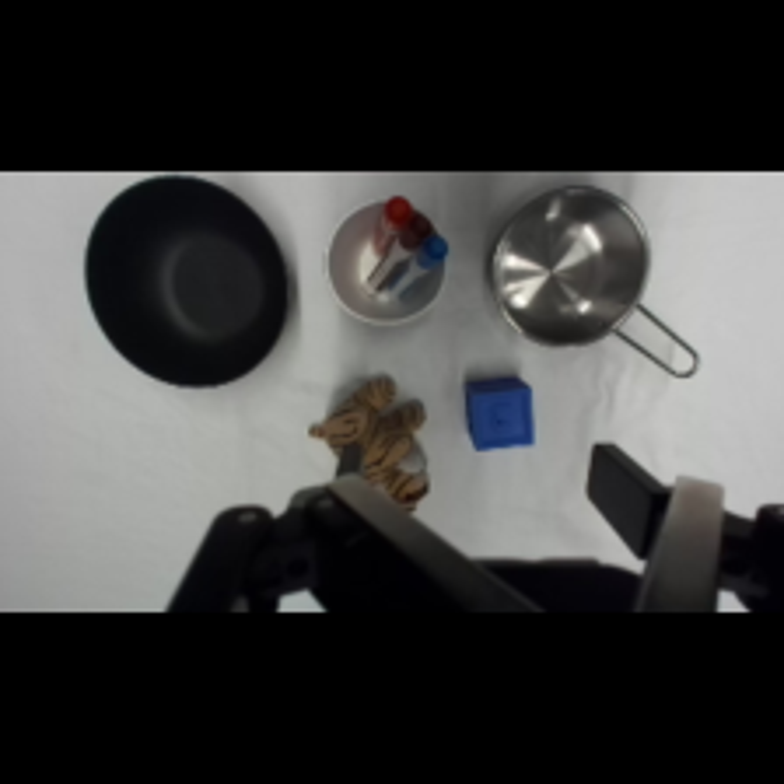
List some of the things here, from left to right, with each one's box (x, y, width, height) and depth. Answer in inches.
- black bowl: [88, 178, 199, 210], 17.0 in
- tiger plush toy: [312, 378, 118, 133], 15.7 in
- white bowl: [326, 203, 118, 123], 15.8 in
- red-capped bottle: [374, 196, 39, 63], 11.7 in
- blue-capped bottle: [392, 234, 56, 64], 12.1 in
- blue cube: [466, 378, 70, 74], 15.7 in
- stainless steel pan: [494, 189, 206, 189], 16.3 in

